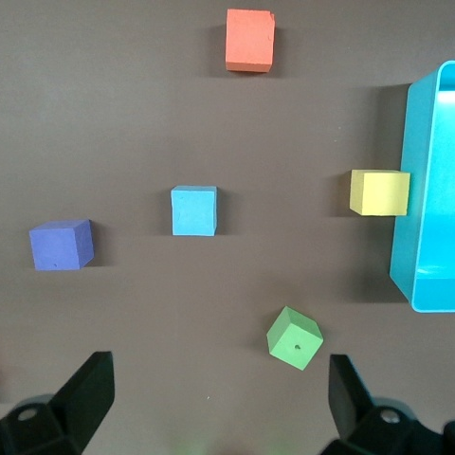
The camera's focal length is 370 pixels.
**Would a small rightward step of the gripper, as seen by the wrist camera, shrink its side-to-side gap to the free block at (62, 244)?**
No.

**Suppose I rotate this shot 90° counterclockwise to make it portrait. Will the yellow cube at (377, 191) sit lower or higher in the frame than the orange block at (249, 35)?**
Higher.

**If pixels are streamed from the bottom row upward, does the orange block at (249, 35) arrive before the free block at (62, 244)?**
No.

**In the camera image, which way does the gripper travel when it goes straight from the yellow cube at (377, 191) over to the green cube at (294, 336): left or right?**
Left.

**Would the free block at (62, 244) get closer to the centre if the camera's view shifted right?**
No.

